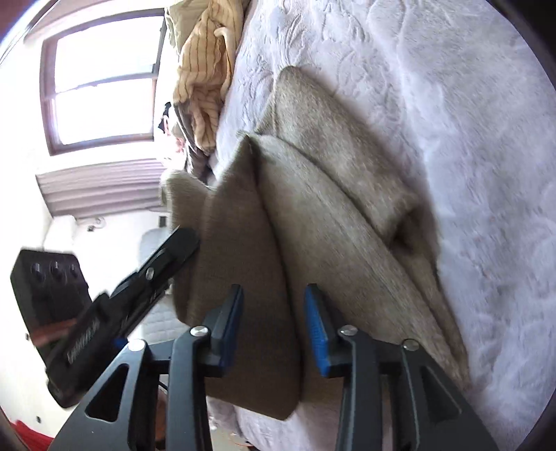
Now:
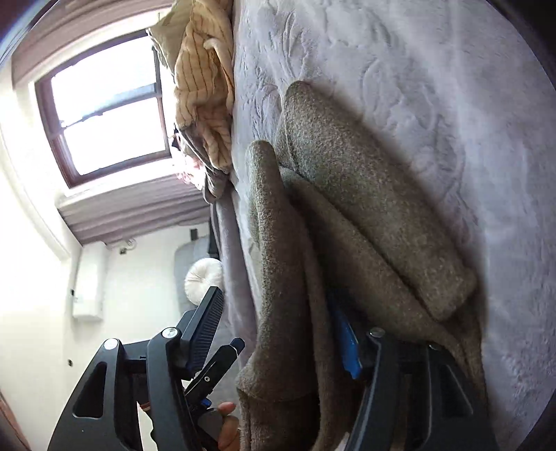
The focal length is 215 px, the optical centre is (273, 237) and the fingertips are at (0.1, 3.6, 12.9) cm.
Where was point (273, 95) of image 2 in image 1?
[268, 79]
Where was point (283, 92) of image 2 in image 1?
[276, 74]
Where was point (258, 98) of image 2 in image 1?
[254, 81]
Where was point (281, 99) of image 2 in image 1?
[274, 81]
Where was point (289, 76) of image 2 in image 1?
[285, 62]
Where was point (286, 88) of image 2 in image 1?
[280, 70]
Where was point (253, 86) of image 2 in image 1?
[251, 71]
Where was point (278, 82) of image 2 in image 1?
[274, 68]
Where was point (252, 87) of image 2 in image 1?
[251, 72]
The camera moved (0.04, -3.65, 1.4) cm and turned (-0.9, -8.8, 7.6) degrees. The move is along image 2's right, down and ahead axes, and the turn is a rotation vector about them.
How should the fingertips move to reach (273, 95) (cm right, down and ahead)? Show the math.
Match in image 1: (268, 79)
Lens distortion: too large to triangulate
Depth by eye ≈ 14.2 cm
Right of the camera ≈ 0.0 cm
Down from the camera ≈ -11.1 cm
From the fingertips = (right, down, depth) − fingertips = (0.0, -11.1, 14.2) − (0.1, 3.6, 12.9) = (-0.1, -14.7, 1.3) cm
Between the fingers? no
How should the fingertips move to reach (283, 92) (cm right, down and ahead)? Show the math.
Match in image 1: (276, 74)
Lens distortion: too large to triangulate
Depth by eye ≈ 12.8 cm
Right of the camera ≈ 0.7 cm
Down from the camera ≈ -10.3 cm
From the fingertips = (right, down, depth) − fingertips = (0.7, -10.3, 12.8) − (0.1, 3.6, 12.9) = (0.6, -13.9, -0.1) cm
Between the fingers? no
